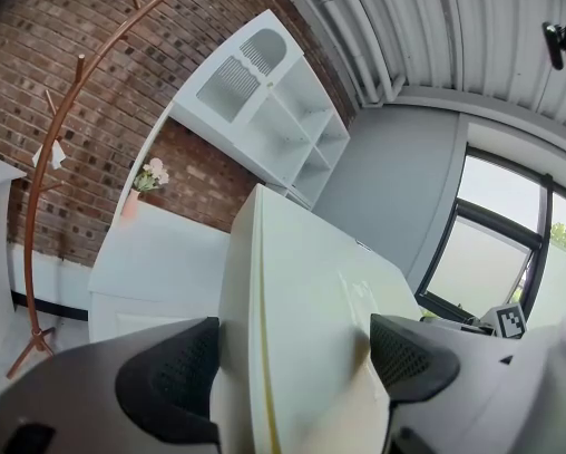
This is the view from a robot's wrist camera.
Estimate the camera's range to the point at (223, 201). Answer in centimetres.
Maybe 109.7 cm.
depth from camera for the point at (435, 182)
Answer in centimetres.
About 95.2 cm.
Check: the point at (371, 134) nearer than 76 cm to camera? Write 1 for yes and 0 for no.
0
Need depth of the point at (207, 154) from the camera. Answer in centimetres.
It's 92.2 cm away.
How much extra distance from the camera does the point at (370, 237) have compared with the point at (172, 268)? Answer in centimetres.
About 47.5 cm further away.
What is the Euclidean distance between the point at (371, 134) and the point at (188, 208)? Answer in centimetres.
167.5 cm or so.
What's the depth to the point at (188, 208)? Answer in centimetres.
Looks like 96.5 cm.
